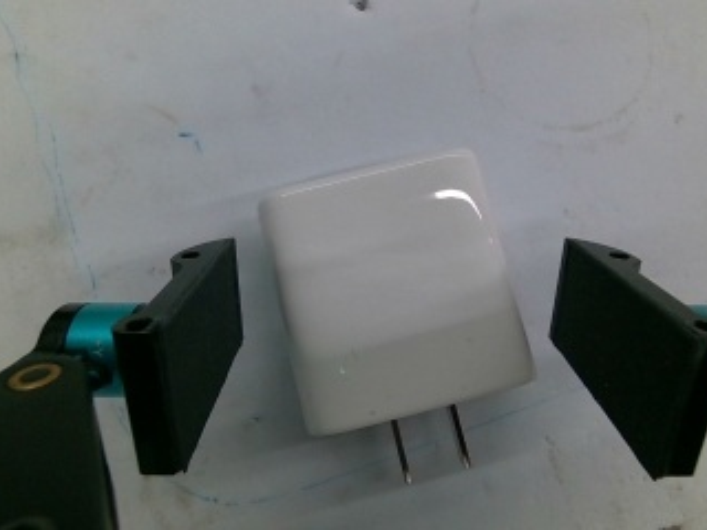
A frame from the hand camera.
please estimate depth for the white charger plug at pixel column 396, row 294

Somewhere near 97 millimeters.

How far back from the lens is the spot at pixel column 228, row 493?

Roughly 113 millimeters from the viewpoint.

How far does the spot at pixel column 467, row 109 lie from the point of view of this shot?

I'd say 125 millimeters.

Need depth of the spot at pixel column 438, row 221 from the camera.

Depth: 99 millimeters.

